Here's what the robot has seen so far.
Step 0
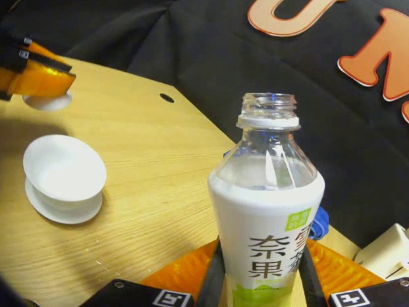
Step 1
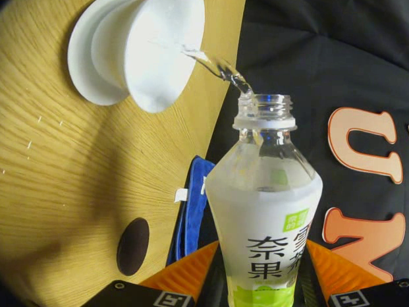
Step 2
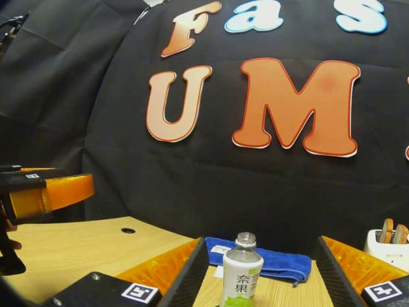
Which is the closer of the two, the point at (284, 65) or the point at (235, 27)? point at (284, 65)
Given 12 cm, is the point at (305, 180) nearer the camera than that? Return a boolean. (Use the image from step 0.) True
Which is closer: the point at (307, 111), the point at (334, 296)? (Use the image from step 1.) point at (334, 296)
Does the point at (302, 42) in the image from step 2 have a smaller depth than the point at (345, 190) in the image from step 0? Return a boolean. False
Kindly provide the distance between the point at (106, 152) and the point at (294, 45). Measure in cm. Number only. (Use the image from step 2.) 95.6
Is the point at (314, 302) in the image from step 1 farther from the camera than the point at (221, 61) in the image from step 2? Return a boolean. False
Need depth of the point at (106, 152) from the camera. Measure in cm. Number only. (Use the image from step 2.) 96.9
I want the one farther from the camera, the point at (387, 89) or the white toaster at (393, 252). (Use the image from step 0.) point at (387, 89)
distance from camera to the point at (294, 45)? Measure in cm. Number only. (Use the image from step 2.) 58.2
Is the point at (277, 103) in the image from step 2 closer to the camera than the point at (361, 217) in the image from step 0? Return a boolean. False
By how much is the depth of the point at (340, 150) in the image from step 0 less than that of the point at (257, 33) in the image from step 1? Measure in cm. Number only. 19.5
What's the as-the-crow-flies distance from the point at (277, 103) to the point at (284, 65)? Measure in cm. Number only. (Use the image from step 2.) 15.7
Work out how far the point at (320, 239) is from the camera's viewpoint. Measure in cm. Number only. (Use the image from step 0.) 39.5
